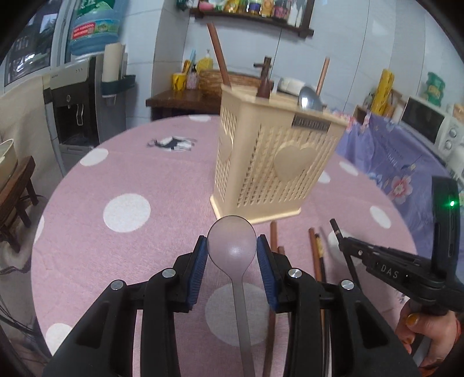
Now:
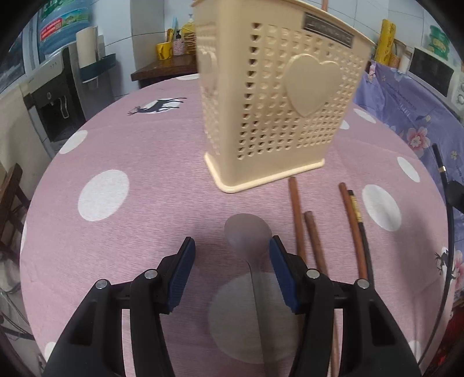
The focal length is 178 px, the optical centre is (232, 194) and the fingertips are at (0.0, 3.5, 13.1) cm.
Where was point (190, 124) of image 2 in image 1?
[200, 168]
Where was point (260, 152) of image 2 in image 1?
[252, 202]
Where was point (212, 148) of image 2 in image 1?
[219, 195]
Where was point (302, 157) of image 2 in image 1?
[282, 207]
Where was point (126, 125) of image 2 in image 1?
[146, 156]
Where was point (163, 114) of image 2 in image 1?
[178, 153]
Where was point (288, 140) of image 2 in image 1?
[272, 195]
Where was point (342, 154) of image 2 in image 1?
[317, 205]
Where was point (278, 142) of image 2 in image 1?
[265, 196]
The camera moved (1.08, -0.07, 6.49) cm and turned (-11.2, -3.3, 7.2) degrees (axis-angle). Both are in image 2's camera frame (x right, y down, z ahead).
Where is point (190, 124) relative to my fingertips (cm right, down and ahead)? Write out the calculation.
Same point in image 1: (200, 168)
Lens distortion: too large to triangulate
Depth by eye ≈ 23.1 cm
Right of the camera ≈ -5.9 cm
Down from the camera ≈ -9.8 cm
Offset = (right, down, depth) − fingertips = (-5.9, -9.8, 23.1) − (0.0, 3.5, 13.1) = (-5.9, -13.3, 10.0) cm
Between the fingers? no
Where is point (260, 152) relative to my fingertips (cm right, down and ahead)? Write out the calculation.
Same point in image 1: (252, 202)
Lens distortion: too large to triangulate
Depth by eye ≈ 13.9 cm
Right of the camera ≈ 2.3 cm
Down from the camera ≈ -3.4 cm
Offset = (right, down, depth) − fingertips = (2.3, -3.4, 13.9) − (0.0, 3.5, 13.1) = (2.3, -6.9, 0.8) cm
Between the fingers? no
